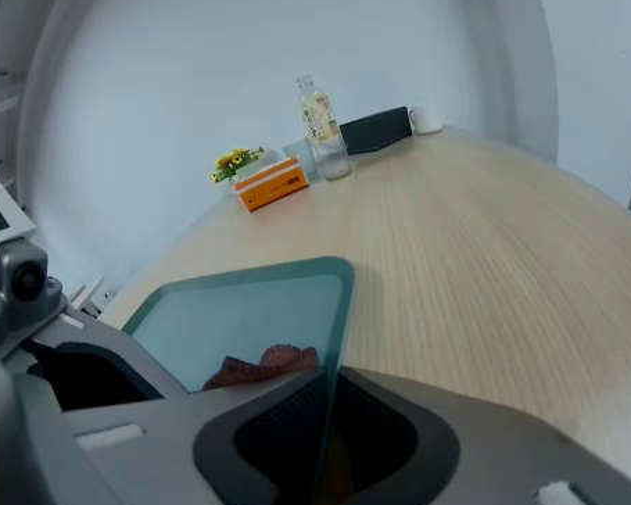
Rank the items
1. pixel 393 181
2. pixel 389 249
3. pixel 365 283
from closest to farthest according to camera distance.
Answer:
1. pixel 365 283
2. pixel 389 249
3. pixel 393 181

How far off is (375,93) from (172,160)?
999 mm

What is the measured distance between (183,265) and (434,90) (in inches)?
37.56

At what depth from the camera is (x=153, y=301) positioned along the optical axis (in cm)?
27.0

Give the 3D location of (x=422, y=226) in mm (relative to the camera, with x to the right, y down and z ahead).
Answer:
(107, -27, 194)

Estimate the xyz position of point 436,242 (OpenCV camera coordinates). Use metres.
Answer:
(0.106, -0.010, 0.168)

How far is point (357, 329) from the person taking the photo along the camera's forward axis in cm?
13.2

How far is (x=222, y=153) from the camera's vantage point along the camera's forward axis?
0.90m

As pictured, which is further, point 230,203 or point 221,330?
point 230,203

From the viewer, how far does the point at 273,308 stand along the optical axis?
180mm

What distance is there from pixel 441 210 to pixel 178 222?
1375 millimetres

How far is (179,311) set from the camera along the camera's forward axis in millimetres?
230

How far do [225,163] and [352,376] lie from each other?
2.835 feet

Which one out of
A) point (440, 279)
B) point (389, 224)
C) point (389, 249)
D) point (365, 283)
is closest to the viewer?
point (440, 279)

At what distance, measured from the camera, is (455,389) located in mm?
77

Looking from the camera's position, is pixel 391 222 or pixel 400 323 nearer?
pixel 400 323

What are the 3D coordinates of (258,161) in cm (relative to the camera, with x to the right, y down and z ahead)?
(-24.2, -38.2, 84.5)

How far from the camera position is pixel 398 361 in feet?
0.34

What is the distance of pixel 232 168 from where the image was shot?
2.517 feet

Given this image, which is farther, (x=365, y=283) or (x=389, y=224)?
(x=389, y=224)

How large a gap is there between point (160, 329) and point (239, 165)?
705 millimetres

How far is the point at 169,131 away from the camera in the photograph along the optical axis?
2.840 ft

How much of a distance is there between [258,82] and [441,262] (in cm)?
93.8
